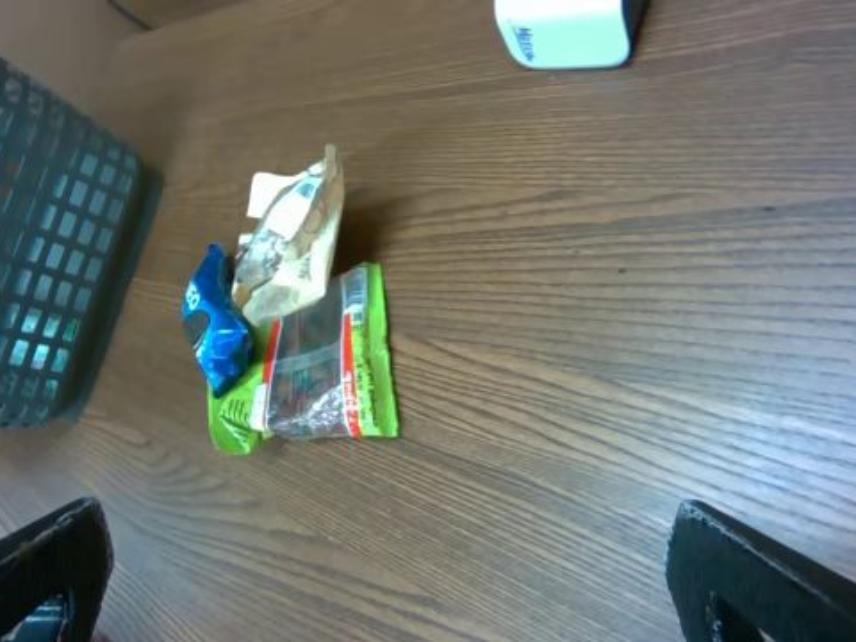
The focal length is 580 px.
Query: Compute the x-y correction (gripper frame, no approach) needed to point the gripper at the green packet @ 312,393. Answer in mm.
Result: It's 56mm to the left and 158mm down.
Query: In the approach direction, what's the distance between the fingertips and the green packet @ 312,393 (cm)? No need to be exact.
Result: About 30cm.
